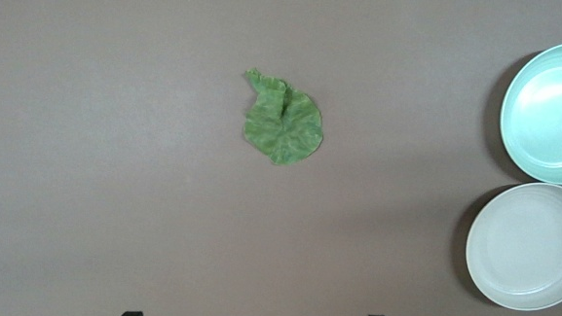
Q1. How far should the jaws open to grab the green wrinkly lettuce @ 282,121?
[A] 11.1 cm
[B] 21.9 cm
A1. [A] 11.1 cm

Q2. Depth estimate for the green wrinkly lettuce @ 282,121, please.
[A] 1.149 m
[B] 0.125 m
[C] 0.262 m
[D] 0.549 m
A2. [D] 0.549 m

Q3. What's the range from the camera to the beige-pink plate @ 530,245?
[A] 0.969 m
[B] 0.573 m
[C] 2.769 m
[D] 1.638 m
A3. [B] 0.573 m

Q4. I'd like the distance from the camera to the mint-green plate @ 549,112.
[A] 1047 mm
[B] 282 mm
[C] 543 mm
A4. [C] 543 mm

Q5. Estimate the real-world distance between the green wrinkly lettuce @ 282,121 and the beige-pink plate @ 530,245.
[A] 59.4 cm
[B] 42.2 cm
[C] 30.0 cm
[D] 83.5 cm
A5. [B] 42.2 cm

